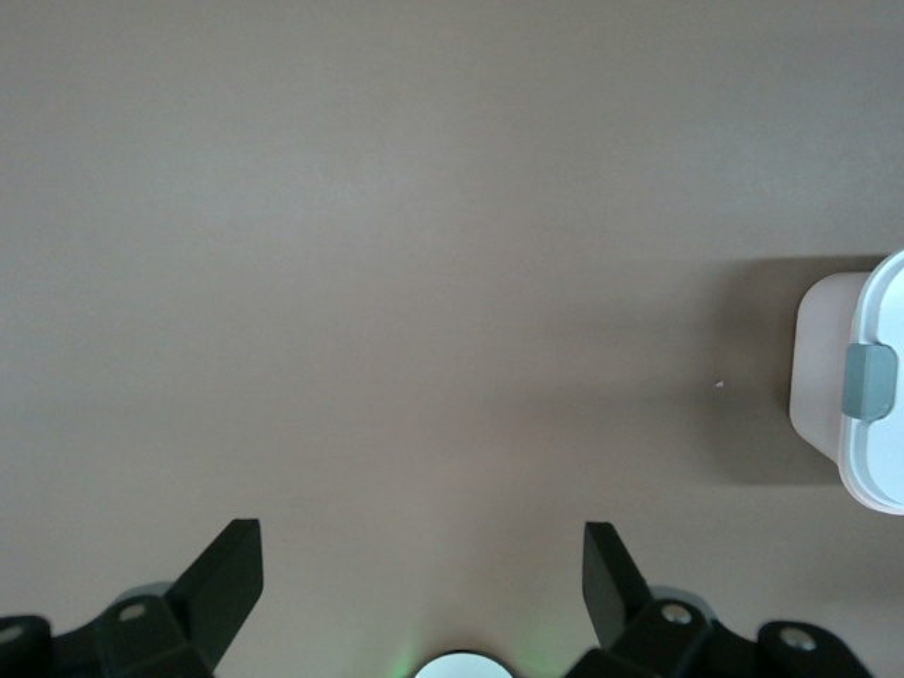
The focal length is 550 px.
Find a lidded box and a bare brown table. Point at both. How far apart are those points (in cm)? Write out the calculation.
Lidded box: pixel (865, 389), depth ≈ 45.7 cm
Bare brown table: pixel (424, 254), depth ≈ 61.0 cm
Offset in the image plane ≈ 40.4 cm
Depth offset = 61.0 - 45.7 = 15.3 cm
Distance = √(offset in the image plane² + depth offset²) = √(40.4² + 15.3²) = 43.2 cm
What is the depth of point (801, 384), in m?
0.59
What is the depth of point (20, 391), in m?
0.65
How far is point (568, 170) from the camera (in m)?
0.59
